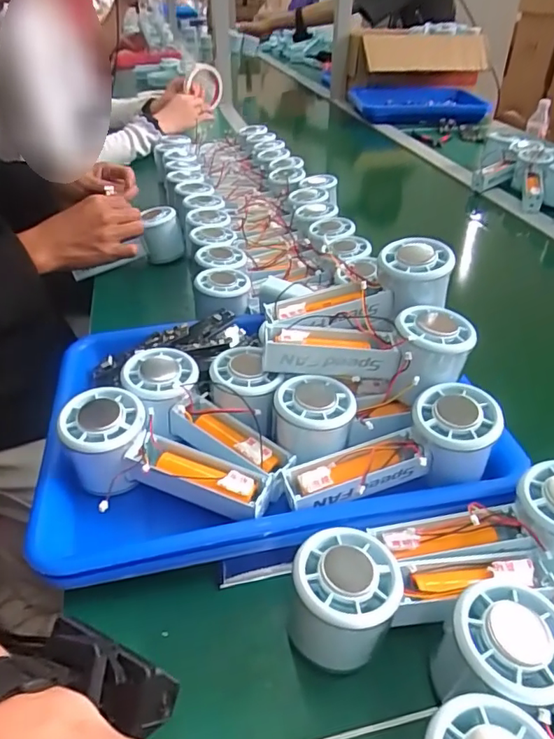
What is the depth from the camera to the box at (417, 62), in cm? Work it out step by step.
Opposite edges: (347, 59), (487, 59)
Actual size across the view ≈ 38.8 cm
Size in pixels = 487 - 347 = 140 px
Focal length ≈ 530 px
Distance from the camera = focal length · actual size / size in pixels = 530 · 38.8 / 140 = 146.9 cm
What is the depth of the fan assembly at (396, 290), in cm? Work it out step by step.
Opposite edges: (268, 322), (447, 245)
Actual size across the view ≈ 15.6 cm
Size in pixels = √((447 - 268)² + (322 - 245)²) = 195 px
Distance from the camera = focal length · actual size / size in pixels = 530 · 15.6 / 195 = 42.4 cm
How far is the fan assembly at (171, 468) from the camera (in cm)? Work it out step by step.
Opposite edges: (68, 401), (259, 516)
Actual size across the view ≈ 15.7 cm
Size in pixels = √((259 - 68)² + (516 - 401)²) = 223 px
Distance from the camera = focal length · actual size / size in pixels = 530 · 15.7 / 223 = 37.3 cm
